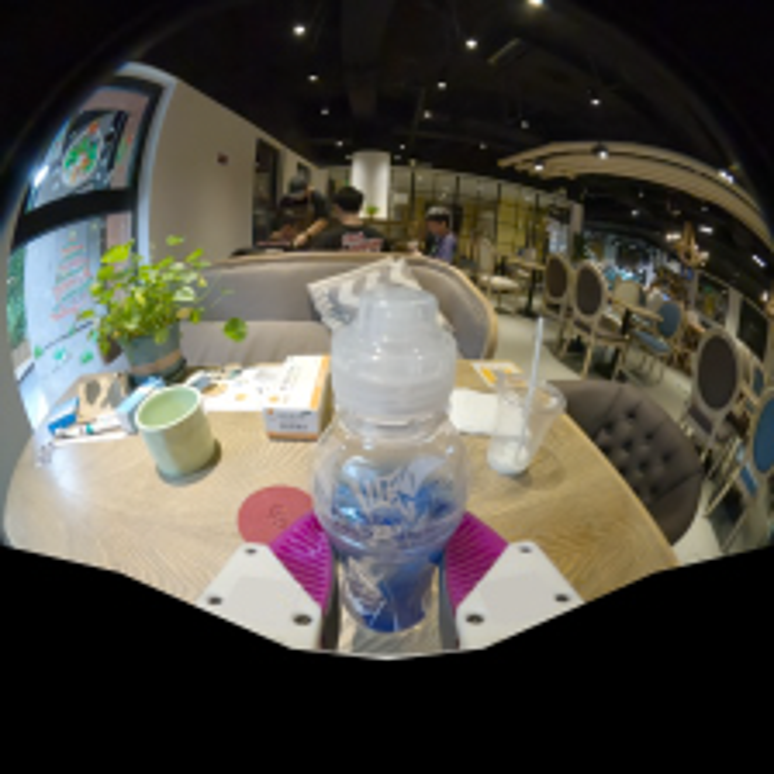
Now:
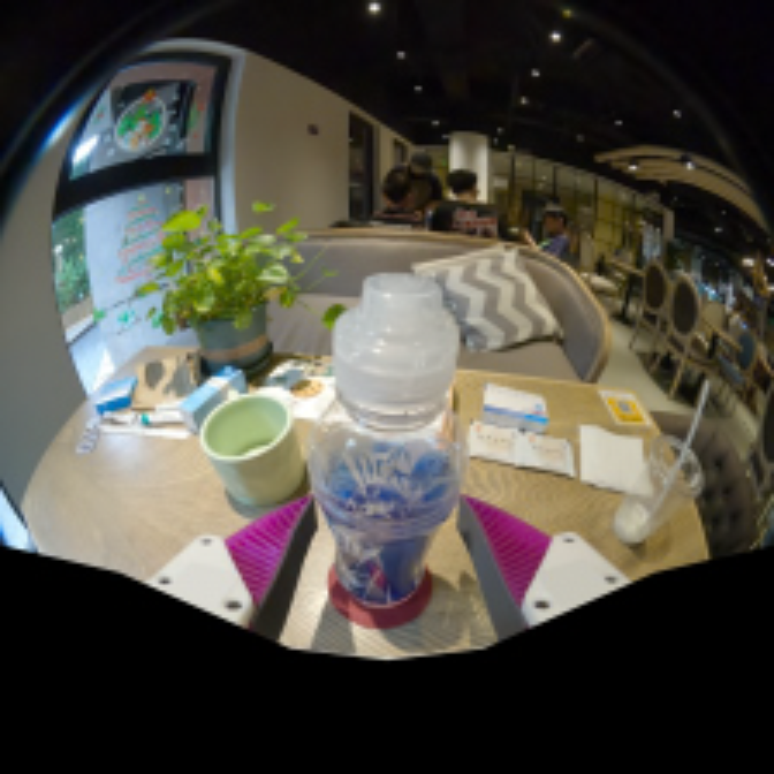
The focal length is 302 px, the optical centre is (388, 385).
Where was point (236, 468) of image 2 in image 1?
[163, 437]
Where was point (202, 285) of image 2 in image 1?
[129, 307]
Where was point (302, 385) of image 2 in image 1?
[211, 387]
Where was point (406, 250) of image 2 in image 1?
[300, 271]
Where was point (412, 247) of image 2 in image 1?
[306, 267]
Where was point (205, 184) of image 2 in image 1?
[124, 219]
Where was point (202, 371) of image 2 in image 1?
[130, 385]
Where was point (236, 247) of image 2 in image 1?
[155, 275]
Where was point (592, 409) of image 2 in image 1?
[464, 377]
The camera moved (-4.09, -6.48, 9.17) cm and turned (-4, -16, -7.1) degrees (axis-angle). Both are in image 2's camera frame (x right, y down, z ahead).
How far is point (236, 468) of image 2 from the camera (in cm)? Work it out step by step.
Same point in image 1: (163, 437)
Lens distortion: too large to triangulate
Depth by eye ≈ 23.8 cm
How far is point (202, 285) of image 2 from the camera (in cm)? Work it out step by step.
Same point in image 1: (129, 307)
Lens distortion: too large to triangulate
Depth by eye ≈ 36.7 cm
